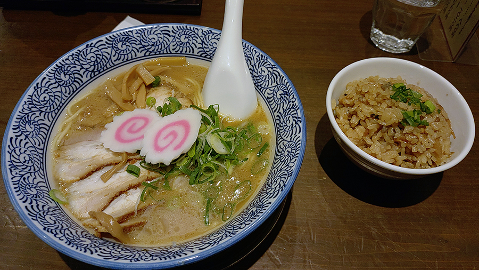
Comparing the chashu pork slice seen at (x=102, y=191) and the scallion garnish on rice, the one that measures more along its longest axis is the chashu pork slice.
The straight-line distance between the chashu pork slice seen at (x=102, y=191) and the small rice bowl seen at (x=387, y=128) is 22 cm.
In this image, the depth of the scallion garnish on rice is roughly 26 cm.
